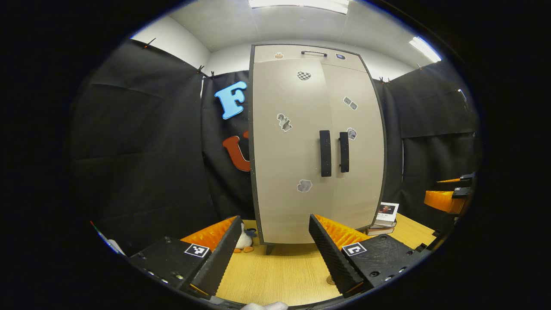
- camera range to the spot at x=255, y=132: 16.7 inches
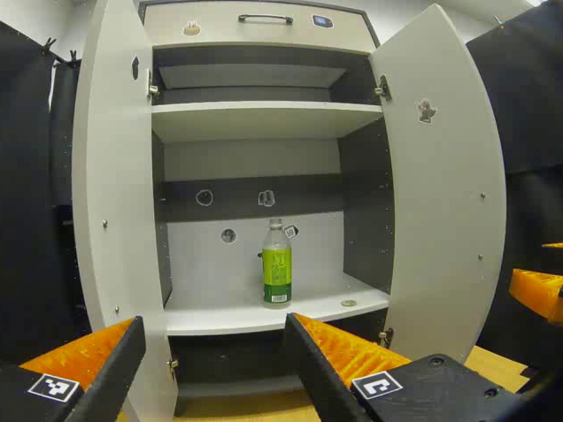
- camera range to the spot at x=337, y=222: 31.2 inches
